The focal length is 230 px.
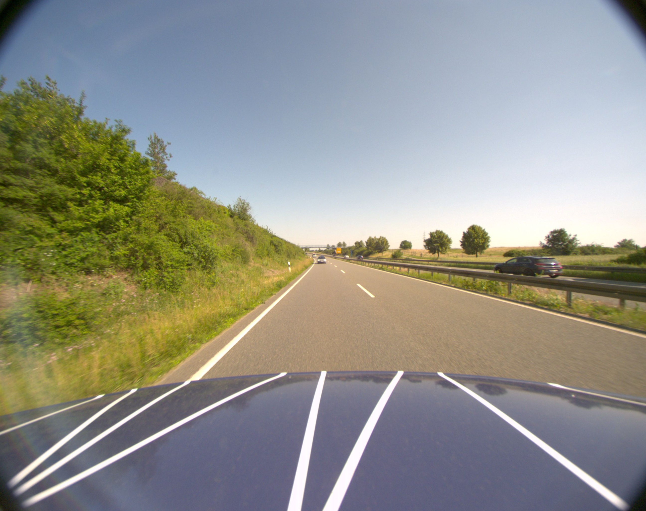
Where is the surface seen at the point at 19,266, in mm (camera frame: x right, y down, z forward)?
(-6724, 189, 5008)

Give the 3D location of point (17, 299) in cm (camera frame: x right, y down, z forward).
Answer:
(-633, 85, 468)

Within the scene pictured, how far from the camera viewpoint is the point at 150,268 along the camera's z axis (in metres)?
8.04

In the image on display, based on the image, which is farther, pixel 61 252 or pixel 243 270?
pixel 243 270

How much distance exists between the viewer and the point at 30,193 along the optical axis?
228 inches

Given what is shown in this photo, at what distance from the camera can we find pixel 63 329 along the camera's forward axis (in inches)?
161

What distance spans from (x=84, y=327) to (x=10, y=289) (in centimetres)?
204

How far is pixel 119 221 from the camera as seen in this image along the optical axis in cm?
727

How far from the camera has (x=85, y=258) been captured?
614 centimetres

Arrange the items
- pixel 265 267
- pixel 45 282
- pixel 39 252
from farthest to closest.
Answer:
pixel 265 267 → pixel 39 252 → pixel 45 282

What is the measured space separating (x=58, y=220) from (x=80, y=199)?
915mm

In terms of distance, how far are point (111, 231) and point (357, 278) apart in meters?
12.9

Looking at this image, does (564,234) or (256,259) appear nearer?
(256,259)

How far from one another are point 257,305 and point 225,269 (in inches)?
309

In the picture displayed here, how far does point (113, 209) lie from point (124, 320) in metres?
3.91

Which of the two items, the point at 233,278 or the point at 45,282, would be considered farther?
the point at 233,278

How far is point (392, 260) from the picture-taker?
183 ft

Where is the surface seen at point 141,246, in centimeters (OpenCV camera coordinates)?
(-604, -38, 750)

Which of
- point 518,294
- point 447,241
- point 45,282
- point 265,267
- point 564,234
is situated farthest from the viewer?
point 564,234

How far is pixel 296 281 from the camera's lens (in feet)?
50.3

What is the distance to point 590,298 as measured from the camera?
547 centimetres

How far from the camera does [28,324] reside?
3.75 m

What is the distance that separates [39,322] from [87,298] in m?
1.21
